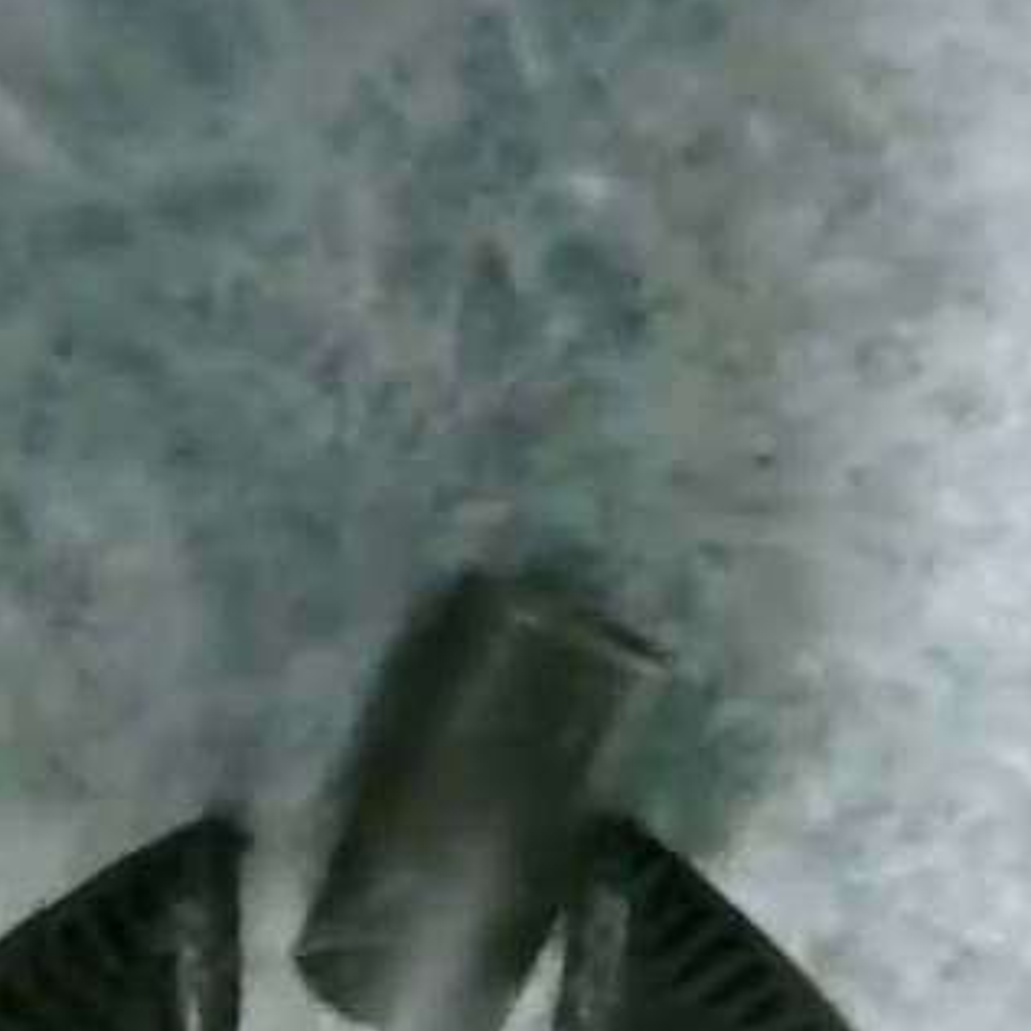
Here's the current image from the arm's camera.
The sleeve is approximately 2.0 centimetres in width.
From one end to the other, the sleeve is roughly 3.9 centimetres.
